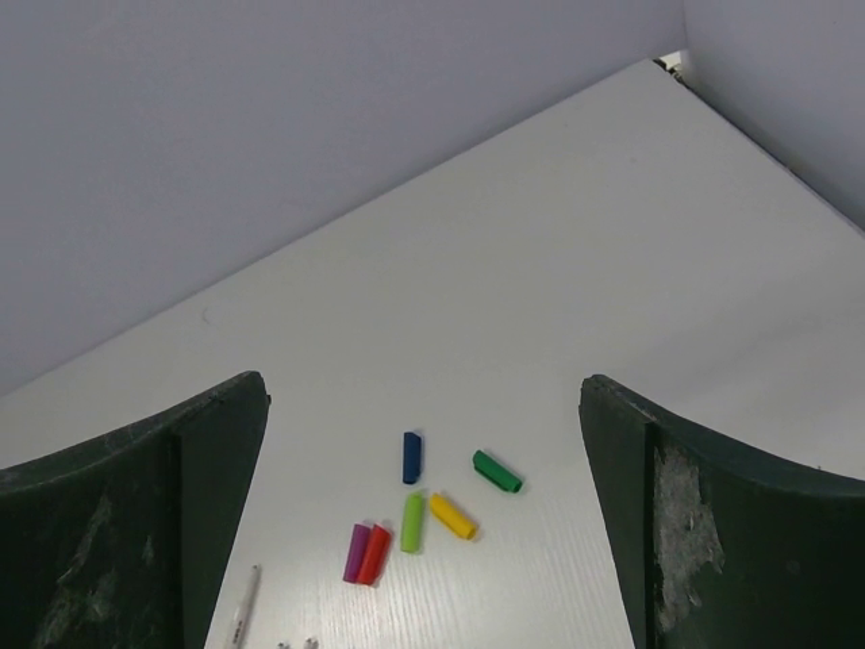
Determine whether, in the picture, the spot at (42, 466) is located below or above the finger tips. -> Below.
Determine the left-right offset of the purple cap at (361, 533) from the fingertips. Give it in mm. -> Left by 59 millimetres.
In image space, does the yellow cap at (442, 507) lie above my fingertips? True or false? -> False.
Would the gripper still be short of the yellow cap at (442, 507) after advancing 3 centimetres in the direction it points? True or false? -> True.
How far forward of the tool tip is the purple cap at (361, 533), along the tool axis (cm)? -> About 4.9 centimetres.
